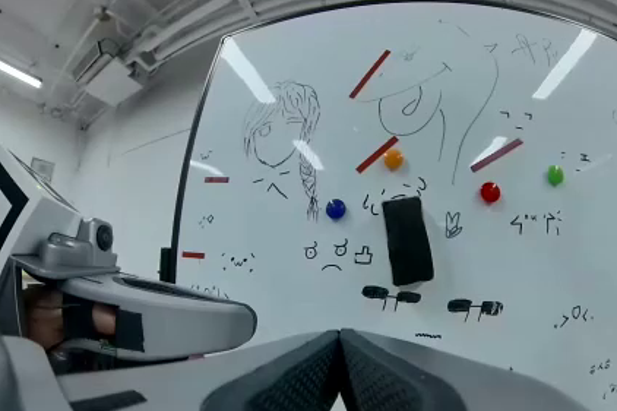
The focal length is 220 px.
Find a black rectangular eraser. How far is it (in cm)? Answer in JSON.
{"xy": [407, 237], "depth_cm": 27.2}
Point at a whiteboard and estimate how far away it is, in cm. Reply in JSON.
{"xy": [255, 176], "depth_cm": 37.0}
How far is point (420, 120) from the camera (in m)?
0.320
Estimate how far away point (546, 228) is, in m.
0.256
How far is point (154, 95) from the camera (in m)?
1.902
